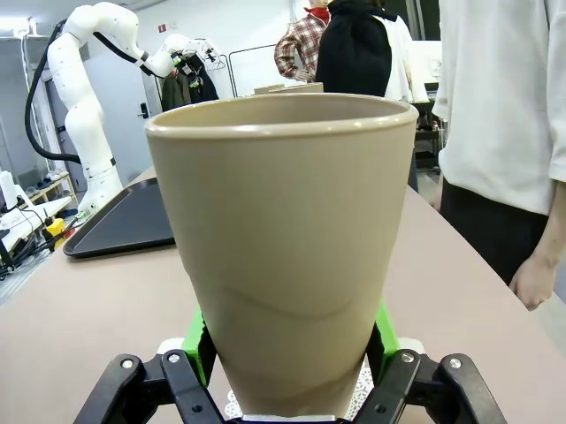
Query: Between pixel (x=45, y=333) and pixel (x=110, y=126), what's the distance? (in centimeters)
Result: 426.4 cm
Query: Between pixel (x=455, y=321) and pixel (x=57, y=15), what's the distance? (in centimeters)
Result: 456.7 cm
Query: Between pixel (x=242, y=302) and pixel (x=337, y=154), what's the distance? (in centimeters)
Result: 4.7 cm
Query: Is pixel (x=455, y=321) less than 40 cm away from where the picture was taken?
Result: yep
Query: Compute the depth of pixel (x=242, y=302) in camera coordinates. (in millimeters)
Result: 83 mm.
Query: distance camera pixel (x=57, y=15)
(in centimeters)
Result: The depth is 259.9 cm.
